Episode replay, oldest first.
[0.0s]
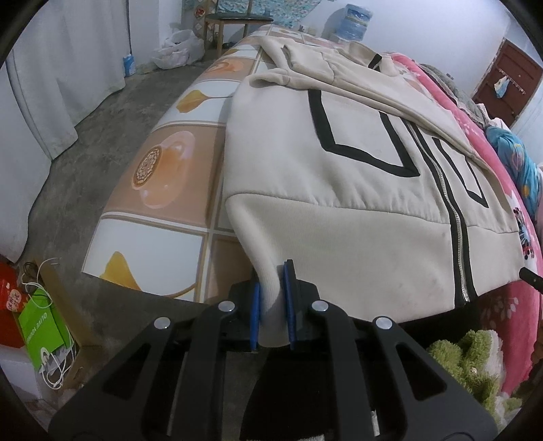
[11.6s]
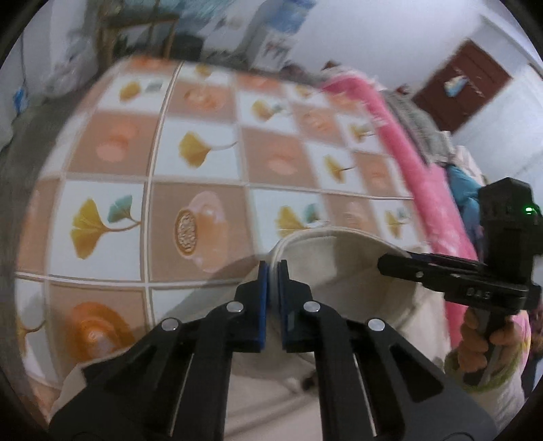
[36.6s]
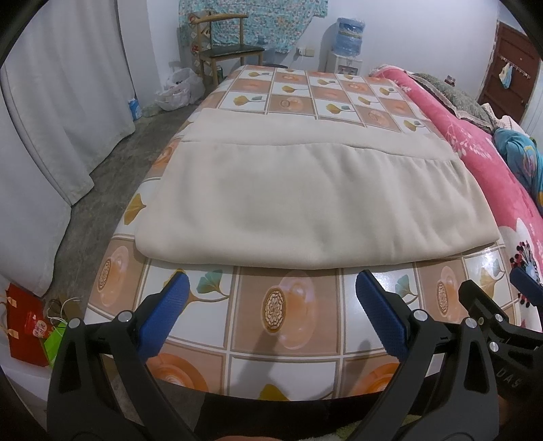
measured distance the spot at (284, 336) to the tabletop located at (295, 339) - 1 centimetre
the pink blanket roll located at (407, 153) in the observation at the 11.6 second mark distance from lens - 40 centimetres
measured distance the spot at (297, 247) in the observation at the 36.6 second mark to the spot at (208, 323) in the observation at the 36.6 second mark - 11 centimetres
